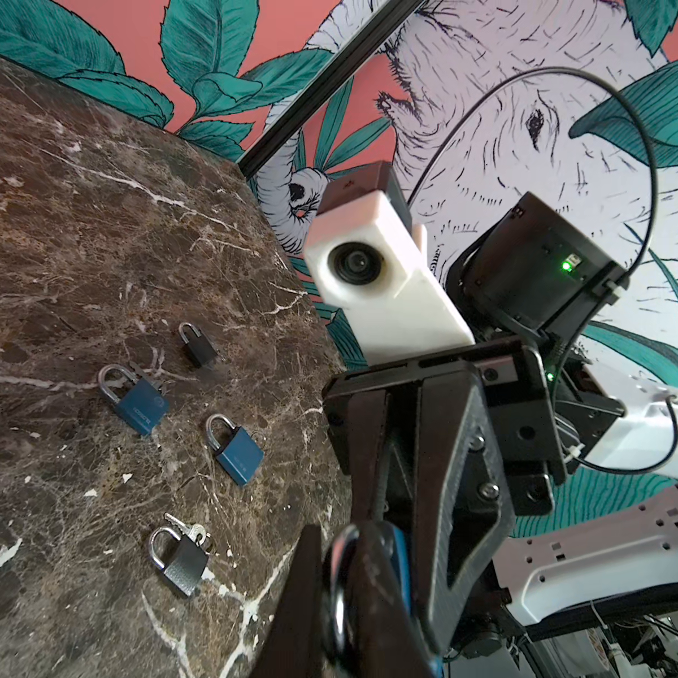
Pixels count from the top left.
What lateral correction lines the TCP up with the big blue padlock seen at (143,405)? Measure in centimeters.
Left 16.5 cm.
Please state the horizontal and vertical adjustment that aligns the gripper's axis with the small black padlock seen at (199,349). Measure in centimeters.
Left 14.8 cm; down 12.3 cm.
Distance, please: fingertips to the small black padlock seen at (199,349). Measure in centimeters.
~36.4 cm.
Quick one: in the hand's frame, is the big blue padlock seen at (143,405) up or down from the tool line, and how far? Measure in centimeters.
Down 11.8 cm.
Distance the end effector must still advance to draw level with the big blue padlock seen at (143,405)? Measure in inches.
~8.2 in.
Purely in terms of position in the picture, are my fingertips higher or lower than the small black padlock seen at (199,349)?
Lower.
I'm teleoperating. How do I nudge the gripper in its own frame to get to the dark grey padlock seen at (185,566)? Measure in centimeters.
Left 11.5 cm; down 19.9 cm; forward 12.6 cm.
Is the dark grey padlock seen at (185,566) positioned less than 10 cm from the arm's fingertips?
Nope.
